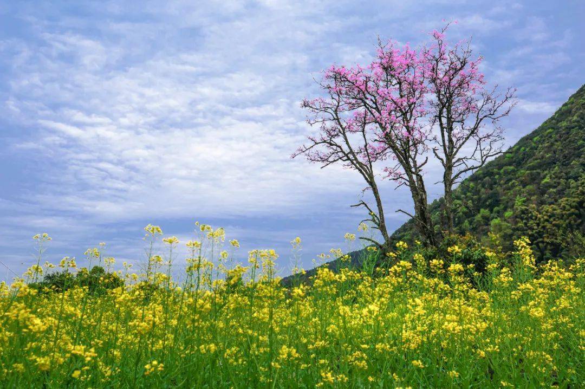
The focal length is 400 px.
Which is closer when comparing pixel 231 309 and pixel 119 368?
pixel 119 368

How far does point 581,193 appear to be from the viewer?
20672mm

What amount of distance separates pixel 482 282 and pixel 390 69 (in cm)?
1161

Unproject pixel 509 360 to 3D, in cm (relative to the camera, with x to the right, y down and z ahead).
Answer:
(286, 219, 523)

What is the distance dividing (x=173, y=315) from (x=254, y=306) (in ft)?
3.79

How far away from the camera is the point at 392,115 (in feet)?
63.1

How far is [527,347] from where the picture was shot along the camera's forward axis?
18.1ft

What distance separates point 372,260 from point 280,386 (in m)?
7.27

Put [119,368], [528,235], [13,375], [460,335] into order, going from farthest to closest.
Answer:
[528,235] > [460,335] > [119,368] > [13,375]

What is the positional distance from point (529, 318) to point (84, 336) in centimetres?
699

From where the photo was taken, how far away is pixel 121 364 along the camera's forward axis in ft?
14.6

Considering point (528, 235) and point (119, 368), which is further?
point (528, 235)

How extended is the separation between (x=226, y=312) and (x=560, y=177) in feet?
81.8

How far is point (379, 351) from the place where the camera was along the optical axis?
15.6ft

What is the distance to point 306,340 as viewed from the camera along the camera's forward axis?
4531mm

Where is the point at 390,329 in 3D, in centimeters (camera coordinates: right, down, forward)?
(150, 207, 608)

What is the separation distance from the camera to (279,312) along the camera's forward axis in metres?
6.50

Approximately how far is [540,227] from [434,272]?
1116cm

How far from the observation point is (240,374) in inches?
167

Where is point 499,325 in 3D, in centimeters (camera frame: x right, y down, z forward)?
(330, 209, 634)

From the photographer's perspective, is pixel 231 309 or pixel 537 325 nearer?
pixel 231 309

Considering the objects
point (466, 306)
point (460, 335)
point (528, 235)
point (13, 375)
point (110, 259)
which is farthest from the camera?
point (528, 235)

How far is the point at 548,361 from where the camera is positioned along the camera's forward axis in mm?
5160
